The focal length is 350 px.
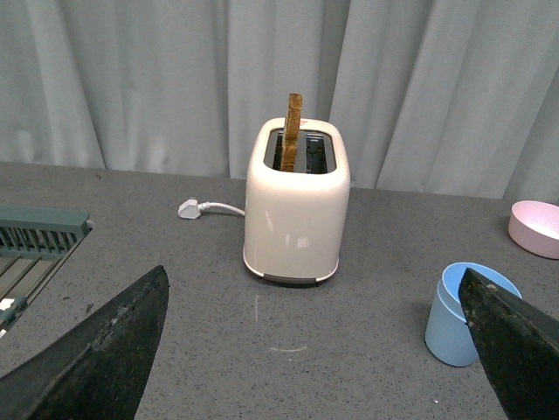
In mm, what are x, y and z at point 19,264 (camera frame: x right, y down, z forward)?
(-425, 81, 566)

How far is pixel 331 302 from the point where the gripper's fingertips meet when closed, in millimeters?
379

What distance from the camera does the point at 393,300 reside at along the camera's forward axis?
473 millimetres

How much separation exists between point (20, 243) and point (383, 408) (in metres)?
0.621

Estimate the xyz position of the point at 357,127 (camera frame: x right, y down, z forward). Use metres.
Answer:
(0.149, -0.166, 0.660)

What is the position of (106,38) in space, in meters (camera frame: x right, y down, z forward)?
(-0.304, -0.311, 0.607)

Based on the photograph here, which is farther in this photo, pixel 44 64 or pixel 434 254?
pixel 44 64

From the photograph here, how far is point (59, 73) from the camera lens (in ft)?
2.064

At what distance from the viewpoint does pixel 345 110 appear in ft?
2.102

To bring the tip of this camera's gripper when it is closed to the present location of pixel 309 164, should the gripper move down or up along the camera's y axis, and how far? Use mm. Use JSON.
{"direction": "up", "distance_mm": 94}

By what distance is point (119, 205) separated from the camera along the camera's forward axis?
0.630 metres

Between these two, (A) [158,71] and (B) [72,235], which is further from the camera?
(A) [158,71]

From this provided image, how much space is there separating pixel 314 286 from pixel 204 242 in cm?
18.8

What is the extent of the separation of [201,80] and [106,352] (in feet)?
2.083

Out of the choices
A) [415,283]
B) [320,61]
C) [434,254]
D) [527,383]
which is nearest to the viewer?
[527,383]

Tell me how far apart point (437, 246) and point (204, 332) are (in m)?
0.398

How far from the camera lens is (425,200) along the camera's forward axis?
2.304 ft

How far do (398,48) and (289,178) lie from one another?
0.356 m

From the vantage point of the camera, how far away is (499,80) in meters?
0.589

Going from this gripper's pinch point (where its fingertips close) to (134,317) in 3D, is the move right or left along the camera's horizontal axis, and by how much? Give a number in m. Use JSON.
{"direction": "left", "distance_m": 0.042}

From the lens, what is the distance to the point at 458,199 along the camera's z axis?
0.717 meters

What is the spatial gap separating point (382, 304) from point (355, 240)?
139 mm

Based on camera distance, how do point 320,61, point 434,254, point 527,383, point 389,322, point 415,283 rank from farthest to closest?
point 320,61
point 434,254
point 415,283
point 389,322
point 527,383

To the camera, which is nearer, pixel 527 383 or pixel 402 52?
pixel 527 383

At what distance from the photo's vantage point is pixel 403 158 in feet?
2.223

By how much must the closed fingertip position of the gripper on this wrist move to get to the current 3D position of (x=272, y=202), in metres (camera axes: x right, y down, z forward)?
(-0.017, -0.036, 0.310)

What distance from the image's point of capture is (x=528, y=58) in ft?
1.866
